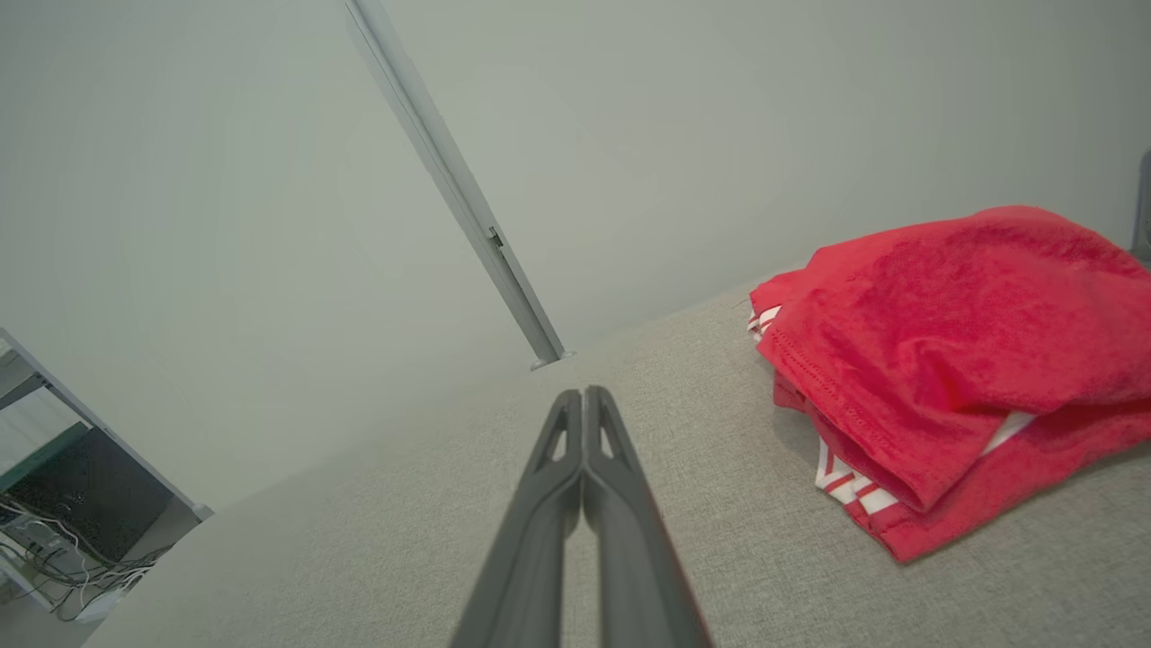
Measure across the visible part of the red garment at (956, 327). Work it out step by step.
True span: about 14.9 cm
Endpoints: (906, 227), (1040, 491)
Apparent span = sqrt((1040 - 906)^2 + (491 - 227)^2) = 296 px
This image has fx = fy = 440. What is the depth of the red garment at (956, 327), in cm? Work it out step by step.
Distance = focal length * true span / apparent span = 440 * 14.9 / 296 = 22.1 cm
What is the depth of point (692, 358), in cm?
39.8
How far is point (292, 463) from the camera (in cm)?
103.1
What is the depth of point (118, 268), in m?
0.824
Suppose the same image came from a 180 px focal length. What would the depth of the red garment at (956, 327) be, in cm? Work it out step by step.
Distance = focal length * true span / apparent span = 180 * 14.9 / 296 = 9.1 cm
